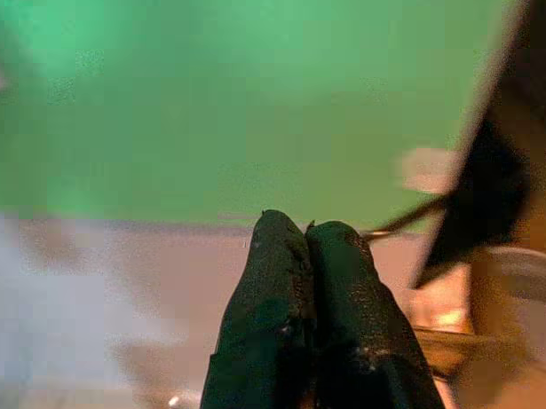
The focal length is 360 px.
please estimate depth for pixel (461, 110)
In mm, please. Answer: It's 239mm away.
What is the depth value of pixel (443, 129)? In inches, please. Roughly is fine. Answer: The camera is 10in from pixel (443, 129).
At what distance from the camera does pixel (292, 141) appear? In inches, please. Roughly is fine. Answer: 11in.
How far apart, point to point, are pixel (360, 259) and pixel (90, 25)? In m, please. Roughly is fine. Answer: Approximately 0.24m.
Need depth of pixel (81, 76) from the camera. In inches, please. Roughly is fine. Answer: Roughly 10in.
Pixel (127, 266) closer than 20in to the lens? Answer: yes
